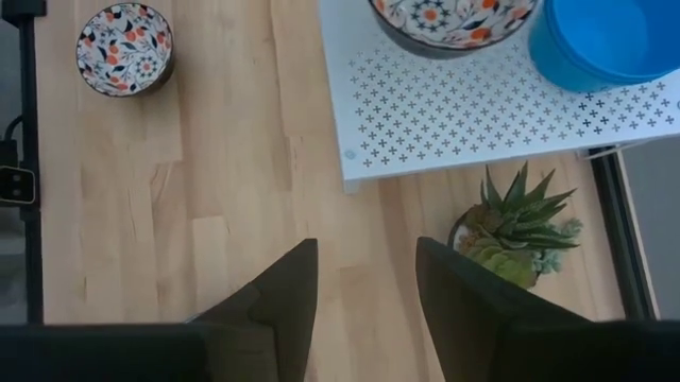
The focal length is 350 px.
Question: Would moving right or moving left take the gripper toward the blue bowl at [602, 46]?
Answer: right

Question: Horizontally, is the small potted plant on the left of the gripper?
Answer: no

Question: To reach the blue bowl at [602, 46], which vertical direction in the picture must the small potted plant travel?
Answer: up

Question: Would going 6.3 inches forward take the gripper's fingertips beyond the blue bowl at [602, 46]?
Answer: no

